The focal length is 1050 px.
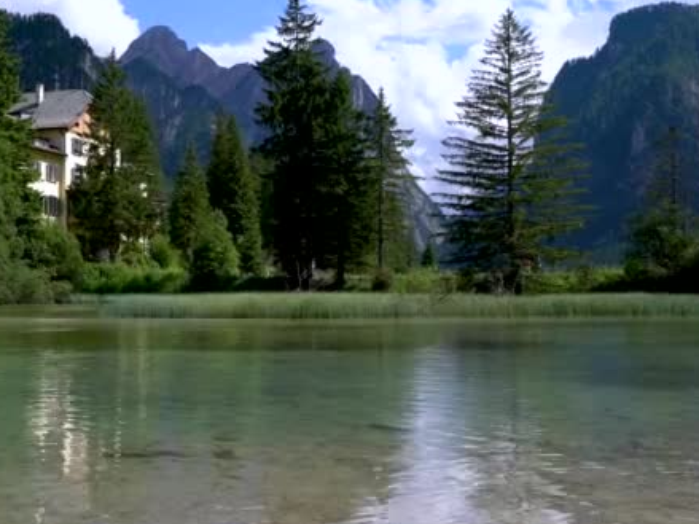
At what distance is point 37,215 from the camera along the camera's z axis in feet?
199

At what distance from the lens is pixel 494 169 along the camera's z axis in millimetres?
51083

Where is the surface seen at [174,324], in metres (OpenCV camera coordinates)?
(-5.19, 1.84, 31.07)

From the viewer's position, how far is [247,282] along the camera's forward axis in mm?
56469

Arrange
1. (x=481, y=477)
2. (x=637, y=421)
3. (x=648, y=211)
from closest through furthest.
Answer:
(x=481, y=477)
(x=637, y=421)
(x=648, y=211)

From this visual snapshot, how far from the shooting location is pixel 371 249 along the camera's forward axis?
56.0 metres

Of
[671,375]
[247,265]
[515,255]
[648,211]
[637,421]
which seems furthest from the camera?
[247,265]

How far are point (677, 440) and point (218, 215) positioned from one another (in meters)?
64.0

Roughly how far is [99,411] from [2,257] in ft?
146

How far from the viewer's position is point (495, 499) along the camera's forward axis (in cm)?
718

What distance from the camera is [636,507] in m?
6.93

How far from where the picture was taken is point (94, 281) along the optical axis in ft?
210

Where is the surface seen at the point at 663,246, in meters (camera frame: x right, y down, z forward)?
(16.31, -0.83, 55.46)

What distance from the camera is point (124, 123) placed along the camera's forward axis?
242ft

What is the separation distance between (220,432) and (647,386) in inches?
271

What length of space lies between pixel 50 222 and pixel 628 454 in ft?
193

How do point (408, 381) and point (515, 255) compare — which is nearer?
point (408, 381)

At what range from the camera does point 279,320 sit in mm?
32604

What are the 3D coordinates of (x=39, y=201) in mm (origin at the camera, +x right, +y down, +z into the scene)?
(-18200, -3548, 61196)

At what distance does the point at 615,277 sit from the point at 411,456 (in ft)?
146

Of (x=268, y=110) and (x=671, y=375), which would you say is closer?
(x=671, y=375)

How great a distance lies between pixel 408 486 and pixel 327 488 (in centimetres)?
59
